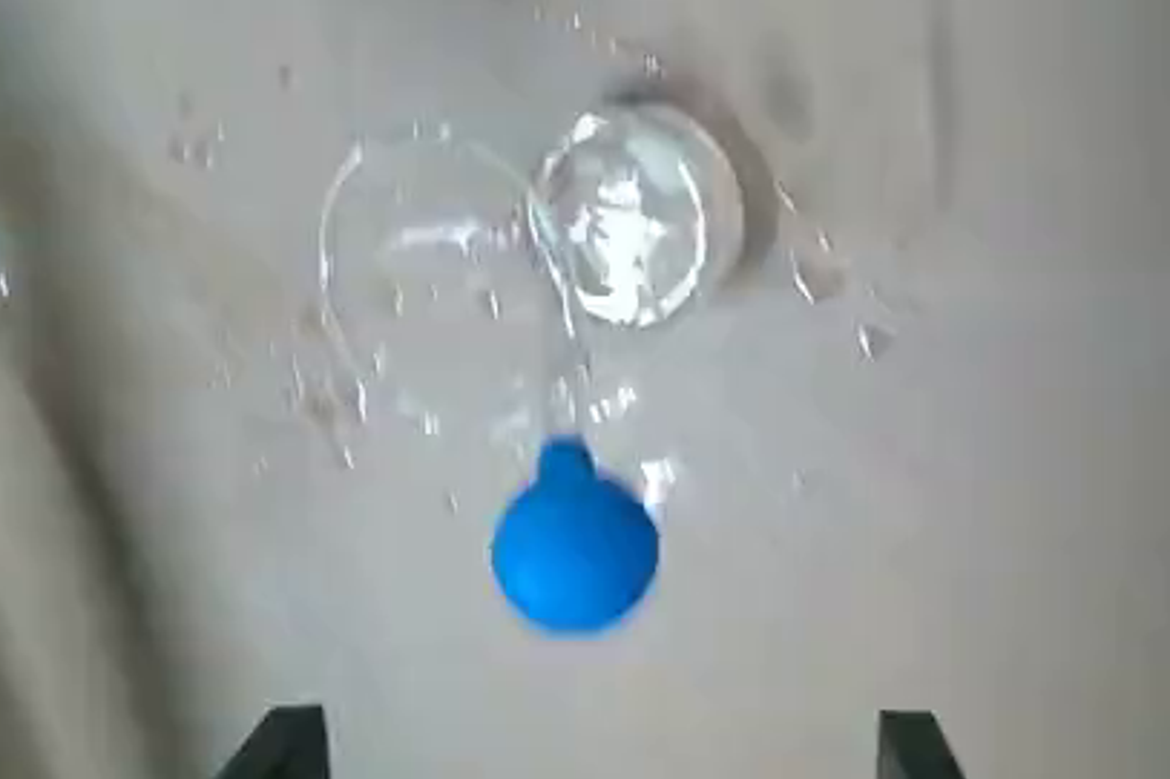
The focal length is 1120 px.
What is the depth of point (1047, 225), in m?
0.358
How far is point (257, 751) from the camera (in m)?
0.126
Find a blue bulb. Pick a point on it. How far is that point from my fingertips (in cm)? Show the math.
Where the fingertips would meet: pixel (609, 737), depth ≈ 15.6 cm
Blue bulb: pixel (573, 541), depth ≈ 24.0 cm
Ahead = object depth - fingertip depth = 24.0 - 15.6 = 8.4 cm
Right of the fingertips ≈ -1.2 cm
Down from the fingertips ≈ -1.3 cm
Total distance = sqrt(ahead^2 + right^2 + down^2) = sqrt(8.4^2 + (-1.2)^2 + (-1.3)^2) = 8.6 cm
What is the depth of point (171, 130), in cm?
53.3
